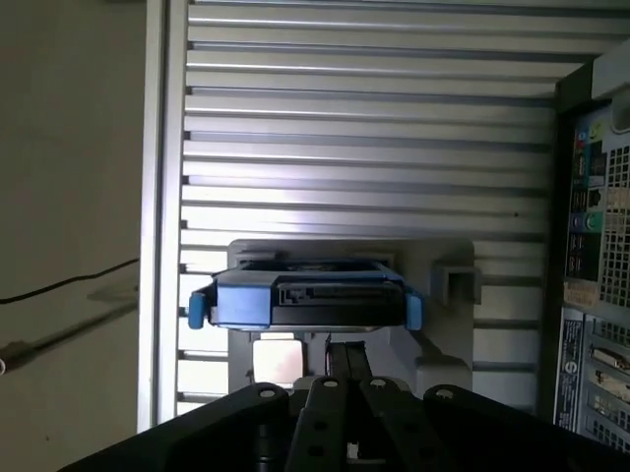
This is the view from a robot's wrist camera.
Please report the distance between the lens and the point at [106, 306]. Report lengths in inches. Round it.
46 inches
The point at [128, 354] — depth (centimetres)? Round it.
117 centimetres
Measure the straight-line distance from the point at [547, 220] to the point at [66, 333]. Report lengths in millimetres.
1312 millimetres
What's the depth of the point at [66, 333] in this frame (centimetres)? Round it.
117 centimetres
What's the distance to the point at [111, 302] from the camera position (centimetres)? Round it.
116 centimetres
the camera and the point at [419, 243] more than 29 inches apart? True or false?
False
